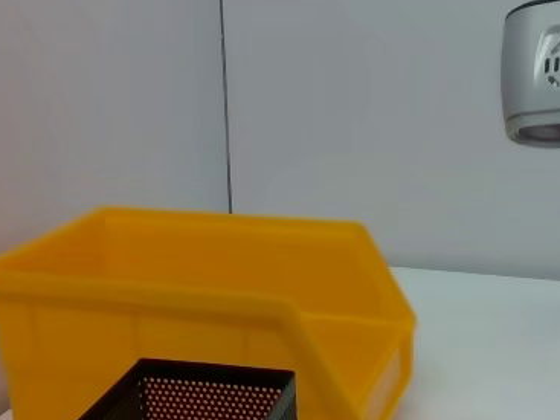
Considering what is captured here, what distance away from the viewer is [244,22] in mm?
847

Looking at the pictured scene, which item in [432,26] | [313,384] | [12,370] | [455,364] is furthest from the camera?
[432,26]

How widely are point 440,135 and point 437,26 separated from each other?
0.093 meters

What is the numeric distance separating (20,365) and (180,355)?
0.325 feet

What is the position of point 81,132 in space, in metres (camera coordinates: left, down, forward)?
(0.141, -0.055, 0.667)

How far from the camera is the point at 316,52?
833mm

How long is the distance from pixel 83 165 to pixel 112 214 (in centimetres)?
8.3

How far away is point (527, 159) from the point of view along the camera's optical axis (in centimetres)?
80.0

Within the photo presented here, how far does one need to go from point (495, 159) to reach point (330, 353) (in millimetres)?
314

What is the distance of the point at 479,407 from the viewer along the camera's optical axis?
58.0cm

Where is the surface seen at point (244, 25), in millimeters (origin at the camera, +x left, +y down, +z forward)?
(32, -168, 847)

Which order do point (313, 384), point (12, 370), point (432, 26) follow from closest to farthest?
point (313, 384)
point (12, 370)
point (432, 26)

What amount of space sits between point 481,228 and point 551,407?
0.897 feet

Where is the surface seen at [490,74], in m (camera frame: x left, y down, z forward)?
(-0.178, -0.115, 0.791)

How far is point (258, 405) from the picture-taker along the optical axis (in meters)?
0.393

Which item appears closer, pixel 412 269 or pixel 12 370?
pixel 12 370

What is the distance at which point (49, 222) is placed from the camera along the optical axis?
640 millimetres

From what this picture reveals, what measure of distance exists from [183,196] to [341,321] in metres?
0.286

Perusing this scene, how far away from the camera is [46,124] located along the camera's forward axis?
0.631 m

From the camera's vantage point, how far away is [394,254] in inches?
33.83

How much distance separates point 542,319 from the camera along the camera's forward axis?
2.348 feet

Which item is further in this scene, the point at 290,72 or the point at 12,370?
the point at 290,72

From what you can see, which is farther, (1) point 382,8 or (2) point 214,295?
(1) point 382,8
